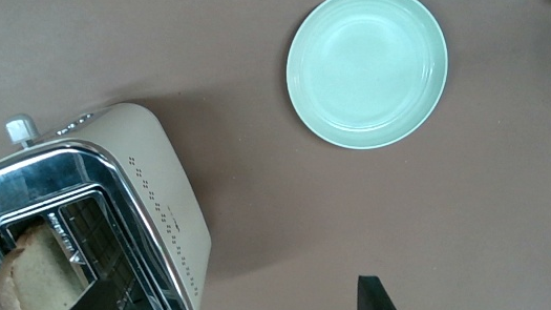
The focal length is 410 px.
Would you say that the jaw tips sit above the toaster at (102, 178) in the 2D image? No
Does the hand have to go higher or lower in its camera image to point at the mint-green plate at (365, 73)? Up
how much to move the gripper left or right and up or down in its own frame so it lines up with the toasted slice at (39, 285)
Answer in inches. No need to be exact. 8 inches left, 4 inches down
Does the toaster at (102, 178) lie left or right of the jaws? Left
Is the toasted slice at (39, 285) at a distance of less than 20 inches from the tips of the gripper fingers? Yes
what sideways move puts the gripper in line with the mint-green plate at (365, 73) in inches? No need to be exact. 5 inches right
